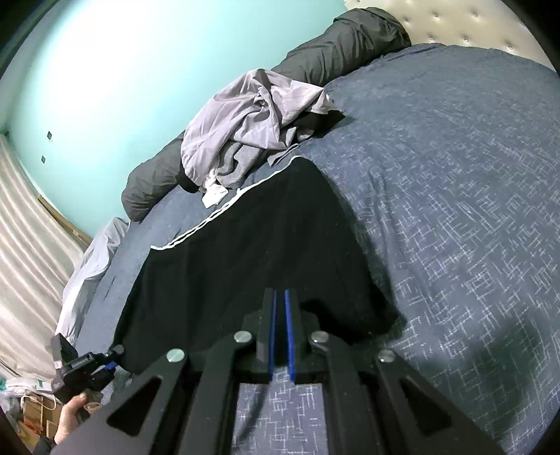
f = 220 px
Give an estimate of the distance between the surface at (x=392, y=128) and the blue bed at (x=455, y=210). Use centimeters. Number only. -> 20.6
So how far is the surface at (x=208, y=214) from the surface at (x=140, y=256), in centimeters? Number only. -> 36.8
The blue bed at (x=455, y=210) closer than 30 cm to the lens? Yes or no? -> Yes.
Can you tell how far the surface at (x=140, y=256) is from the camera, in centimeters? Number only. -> 62.5
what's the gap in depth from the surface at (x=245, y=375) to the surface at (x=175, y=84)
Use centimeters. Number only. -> 84.1
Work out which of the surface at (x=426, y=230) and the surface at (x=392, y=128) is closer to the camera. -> surface at (x=426, y=230)
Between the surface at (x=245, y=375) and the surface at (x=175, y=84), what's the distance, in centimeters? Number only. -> 140.0
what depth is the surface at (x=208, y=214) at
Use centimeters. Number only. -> 47.0
